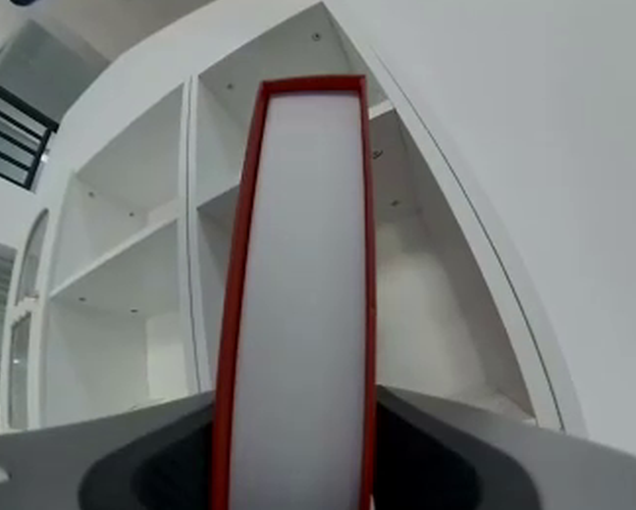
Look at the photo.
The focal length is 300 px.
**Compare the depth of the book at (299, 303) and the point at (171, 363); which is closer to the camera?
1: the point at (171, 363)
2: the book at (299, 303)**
2

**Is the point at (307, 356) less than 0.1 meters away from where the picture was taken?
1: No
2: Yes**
2

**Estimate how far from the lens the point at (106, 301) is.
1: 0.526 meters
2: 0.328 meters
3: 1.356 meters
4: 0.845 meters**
1

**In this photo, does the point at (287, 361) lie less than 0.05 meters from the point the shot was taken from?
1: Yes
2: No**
2

